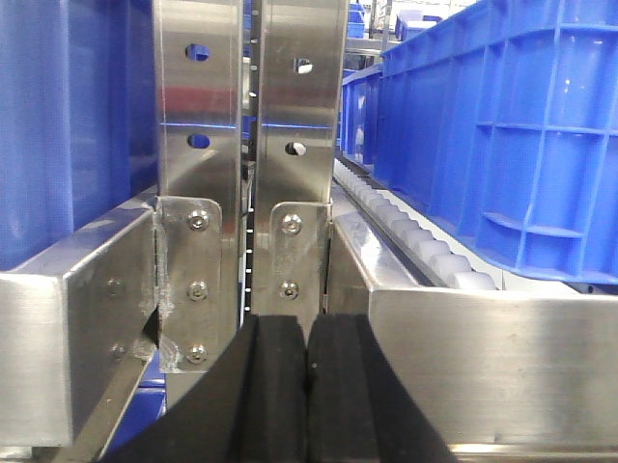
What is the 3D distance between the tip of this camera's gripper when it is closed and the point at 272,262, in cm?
15.9

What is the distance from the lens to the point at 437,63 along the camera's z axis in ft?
1.285

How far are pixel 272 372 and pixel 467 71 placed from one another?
0.292 m

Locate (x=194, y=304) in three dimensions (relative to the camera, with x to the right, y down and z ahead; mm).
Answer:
(-62, 57, 292)

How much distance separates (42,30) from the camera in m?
0.224

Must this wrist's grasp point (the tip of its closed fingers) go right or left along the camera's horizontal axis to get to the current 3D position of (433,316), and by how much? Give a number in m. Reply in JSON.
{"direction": "right", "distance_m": 0.054}

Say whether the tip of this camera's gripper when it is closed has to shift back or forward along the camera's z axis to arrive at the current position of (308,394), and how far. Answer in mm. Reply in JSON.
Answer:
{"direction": "back", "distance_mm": 34}

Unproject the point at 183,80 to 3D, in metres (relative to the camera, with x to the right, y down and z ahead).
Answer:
(-0.057, -0.067, 0.246)

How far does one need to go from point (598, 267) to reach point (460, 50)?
0.172 m

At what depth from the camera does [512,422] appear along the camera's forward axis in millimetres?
187

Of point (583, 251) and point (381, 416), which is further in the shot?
point (583, 251)

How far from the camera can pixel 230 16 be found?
0.256m

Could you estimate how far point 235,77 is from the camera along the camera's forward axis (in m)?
0.243

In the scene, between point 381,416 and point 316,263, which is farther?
point 316,263

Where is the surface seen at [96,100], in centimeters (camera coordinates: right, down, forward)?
(-11.5, -6.4, 27.6)

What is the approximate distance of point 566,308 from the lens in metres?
0.186

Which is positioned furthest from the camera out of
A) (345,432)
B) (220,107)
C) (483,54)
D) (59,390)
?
(483,54)

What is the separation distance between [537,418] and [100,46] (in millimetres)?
290

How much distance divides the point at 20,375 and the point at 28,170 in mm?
100

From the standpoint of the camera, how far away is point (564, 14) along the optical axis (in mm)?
227

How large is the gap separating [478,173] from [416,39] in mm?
229

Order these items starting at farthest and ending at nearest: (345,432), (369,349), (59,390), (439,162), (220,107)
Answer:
(439,162)
(220,107)
(59,390)
(369,349)
(345,432)

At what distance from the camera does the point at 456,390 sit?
0.189m

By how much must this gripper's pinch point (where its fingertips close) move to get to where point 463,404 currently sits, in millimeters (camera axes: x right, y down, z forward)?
(65, 46, 67)

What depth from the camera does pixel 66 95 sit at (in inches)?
9.15

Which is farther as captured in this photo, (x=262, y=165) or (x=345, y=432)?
(x=262, y=165)

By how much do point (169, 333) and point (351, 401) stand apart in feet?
0.779
